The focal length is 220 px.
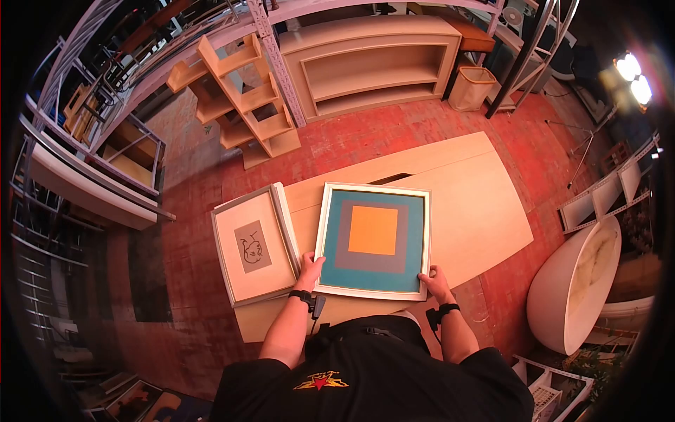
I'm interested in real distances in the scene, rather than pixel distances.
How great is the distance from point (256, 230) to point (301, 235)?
0.171 metres

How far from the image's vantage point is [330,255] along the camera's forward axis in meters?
0.736

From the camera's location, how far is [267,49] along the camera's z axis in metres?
1.047

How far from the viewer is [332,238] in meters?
0.751

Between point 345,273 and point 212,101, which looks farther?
point 212,101

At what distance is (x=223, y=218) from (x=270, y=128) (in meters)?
1.078

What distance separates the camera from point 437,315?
0.531 m

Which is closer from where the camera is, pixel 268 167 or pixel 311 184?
pixel 311 184

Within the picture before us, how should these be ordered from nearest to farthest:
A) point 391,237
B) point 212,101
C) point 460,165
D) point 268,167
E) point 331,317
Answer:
point 331,317, point 391,237, point 460,165, point 212,101, point 268,167

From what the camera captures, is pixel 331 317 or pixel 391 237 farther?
pixel 391 237

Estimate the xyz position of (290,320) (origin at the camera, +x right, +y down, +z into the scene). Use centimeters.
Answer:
(-10.7, 26.7, 44.2)

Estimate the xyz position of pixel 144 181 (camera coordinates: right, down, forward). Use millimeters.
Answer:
(-2407, -295, 1896)

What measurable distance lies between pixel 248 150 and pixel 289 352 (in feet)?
6.058

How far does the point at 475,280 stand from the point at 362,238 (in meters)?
1.188

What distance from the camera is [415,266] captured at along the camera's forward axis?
0.684m

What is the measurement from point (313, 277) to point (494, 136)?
6.813ft

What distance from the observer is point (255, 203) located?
0.792 meters

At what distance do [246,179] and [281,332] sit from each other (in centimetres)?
164.1

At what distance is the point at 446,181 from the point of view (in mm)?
784

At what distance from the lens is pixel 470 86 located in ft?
4.560

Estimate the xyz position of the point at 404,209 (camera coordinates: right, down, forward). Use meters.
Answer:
(0.237, 0.018, 0.745)

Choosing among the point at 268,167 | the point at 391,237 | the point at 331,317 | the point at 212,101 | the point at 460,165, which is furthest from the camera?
the point at 268,167

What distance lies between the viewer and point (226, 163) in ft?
6.170
